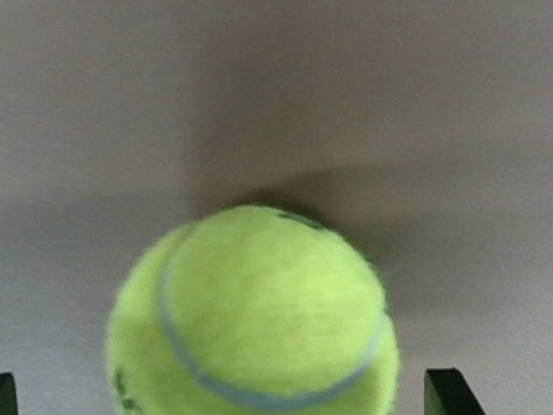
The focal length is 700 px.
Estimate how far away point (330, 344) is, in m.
0.14
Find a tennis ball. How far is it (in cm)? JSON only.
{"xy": [249, 356], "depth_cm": 14.0}
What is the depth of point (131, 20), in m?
0.16
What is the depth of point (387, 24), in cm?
15.0
